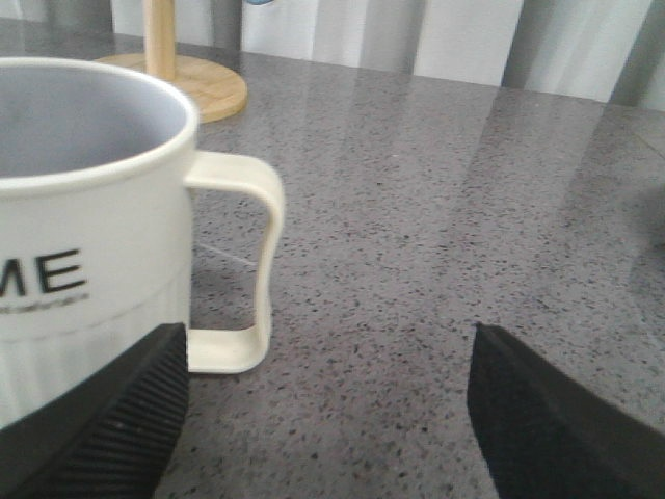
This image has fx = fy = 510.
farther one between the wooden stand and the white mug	the wooden stand
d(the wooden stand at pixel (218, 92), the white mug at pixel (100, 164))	23.5 centimeters
